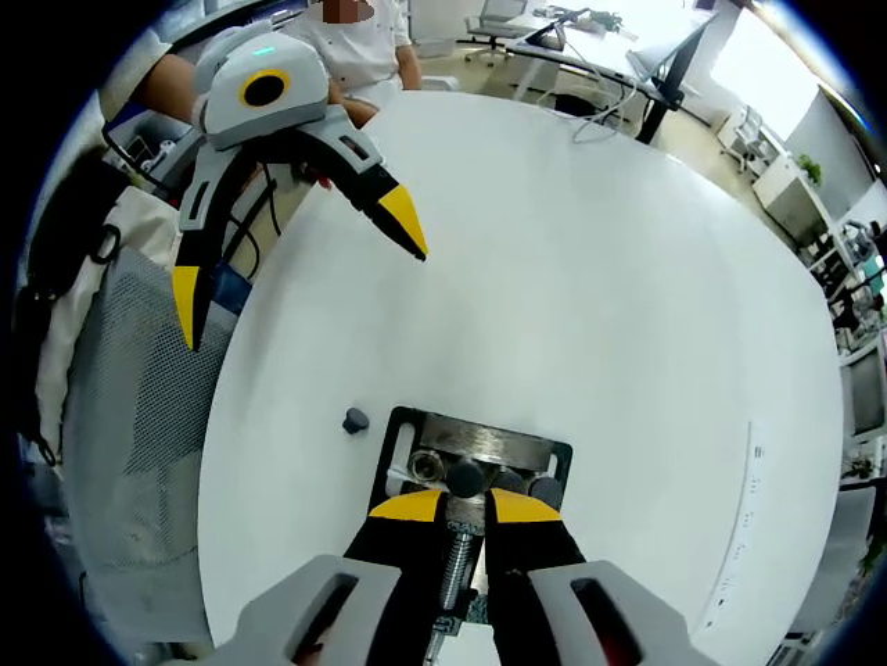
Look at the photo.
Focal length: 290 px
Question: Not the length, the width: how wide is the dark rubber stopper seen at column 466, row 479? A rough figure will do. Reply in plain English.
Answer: 0.02 metres

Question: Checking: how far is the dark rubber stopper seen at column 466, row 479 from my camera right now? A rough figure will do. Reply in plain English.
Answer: The depth is 0.14 metres.

